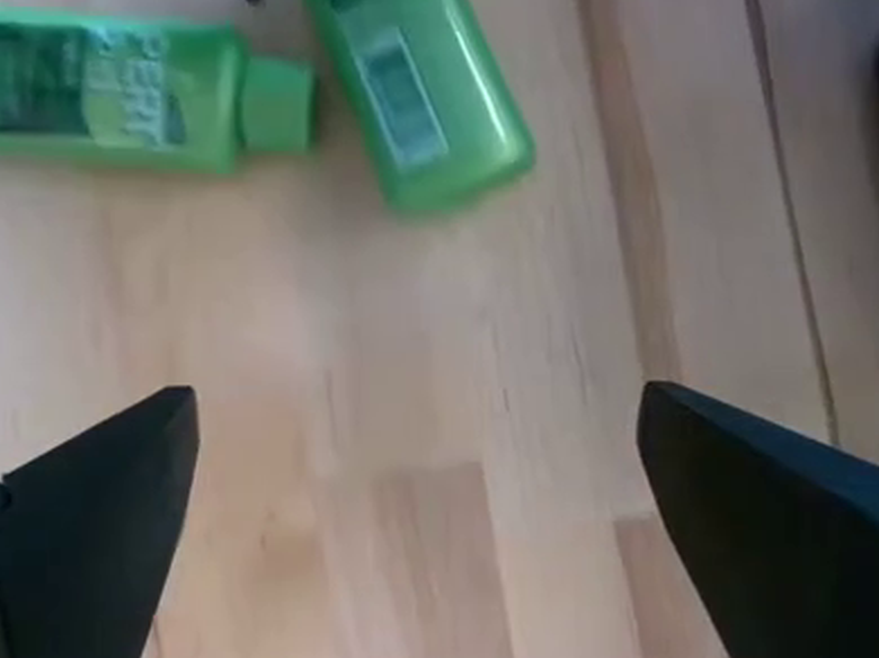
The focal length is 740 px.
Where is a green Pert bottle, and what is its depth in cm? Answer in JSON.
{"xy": [447, 134], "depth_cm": 16.6}
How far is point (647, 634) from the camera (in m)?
0.18
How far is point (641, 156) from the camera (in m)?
0.19
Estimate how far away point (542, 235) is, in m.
0.19
